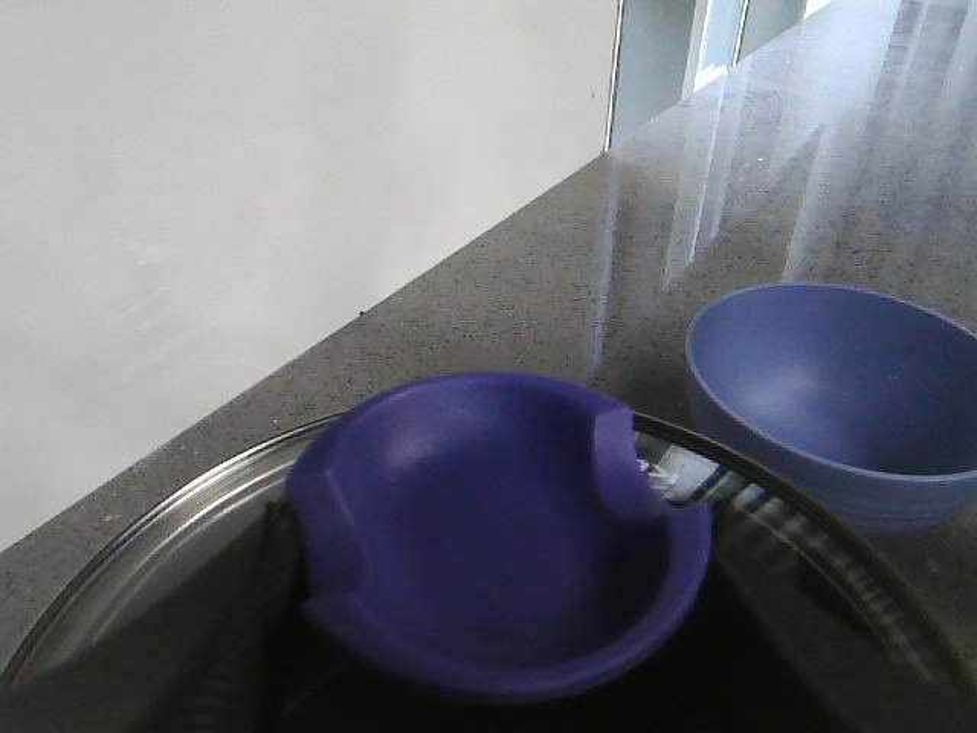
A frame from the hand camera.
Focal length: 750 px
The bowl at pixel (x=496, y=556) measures 5.1 cm across.
